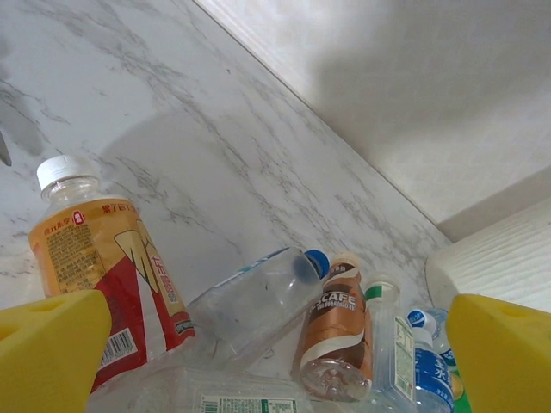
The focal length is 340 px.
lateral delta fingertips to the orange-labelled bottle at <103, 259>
left by 8.7 centimetres
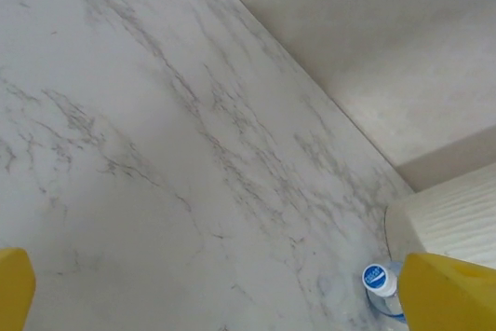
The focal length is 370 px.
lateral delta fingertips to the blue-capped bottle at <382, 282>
right by 17.6 centimetres
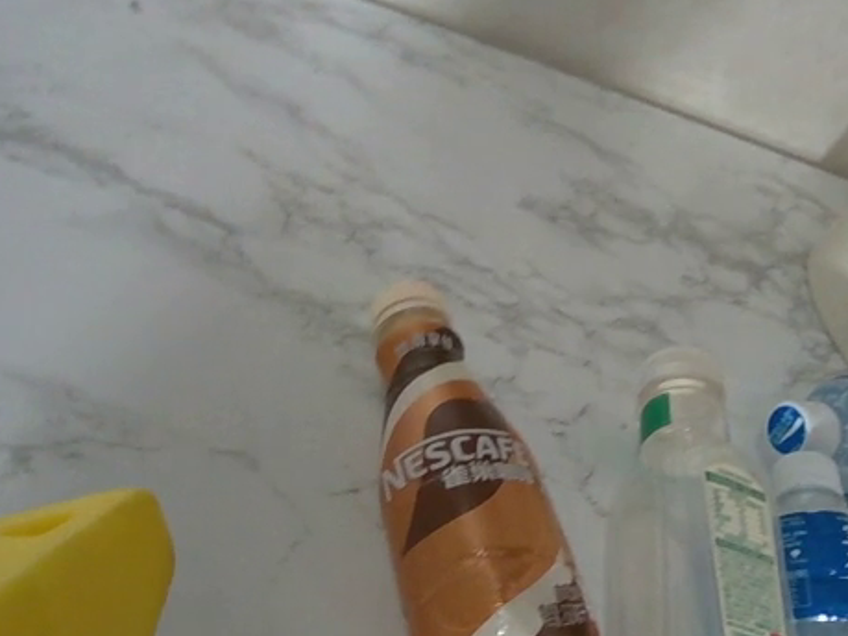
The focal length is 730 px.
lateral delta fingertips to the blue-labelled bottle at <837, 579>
right by 11.8 centimetres
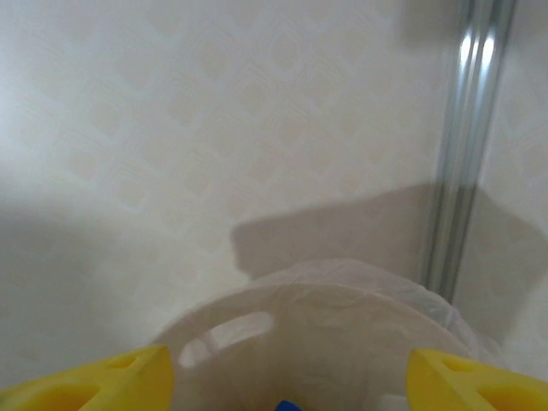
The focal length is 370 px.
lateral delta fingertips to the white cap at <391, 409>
right by 9.8 centimetres
